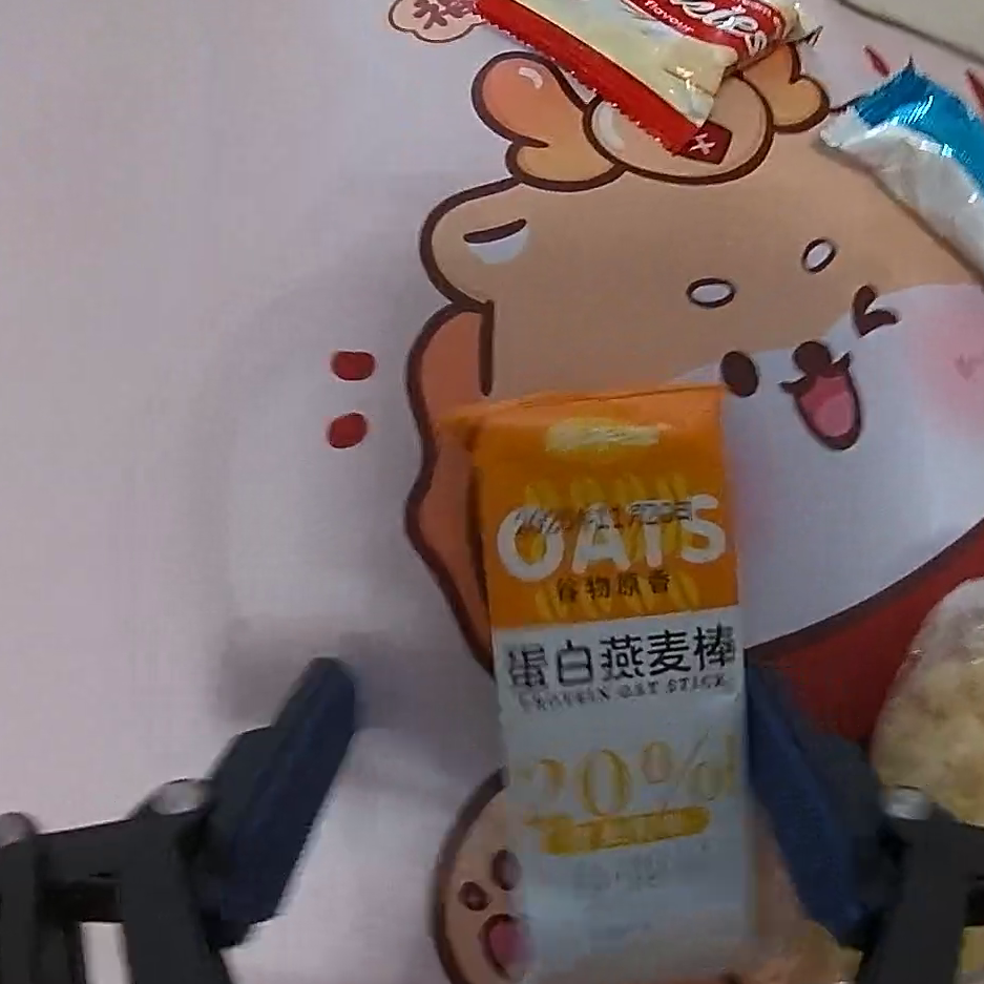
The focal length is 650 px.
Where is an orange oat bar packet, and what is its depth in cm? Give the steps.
Pixel: (601, 498)
Opposite edges: (499, 707), (743, 673)
Apparent size = sqrt((743 - 499)^2 + (707 - 673)^2) = 246 px
Actual size ≈ 4.1 cm
Distance from the camera = focal length * actual size / apparent size = 650 * 4.1 / 246 = 10.8 cm
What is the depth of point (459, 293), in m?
0.13
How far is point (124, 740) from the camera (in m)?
0.12
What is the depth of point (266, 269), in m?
0.13
